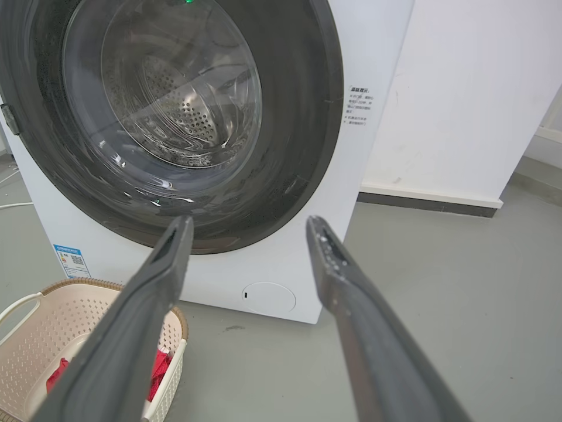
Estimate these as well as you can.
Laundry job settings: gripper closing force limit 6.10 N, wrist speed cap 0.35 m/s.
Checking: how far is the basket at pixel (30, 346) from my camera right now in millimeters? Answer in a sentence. The depth is 468 millimetres.
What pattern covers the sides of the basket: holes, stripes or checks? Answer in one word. Holes
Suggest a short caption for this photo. Gripper facing a washing machine
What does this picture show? A gripper's two grey fingers reach toward a white front-loading washing machine, with a laundry basket holding red fabric on the grey floor beside it.
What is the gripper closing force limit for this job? The gripper closing force limit is 6.10 N.
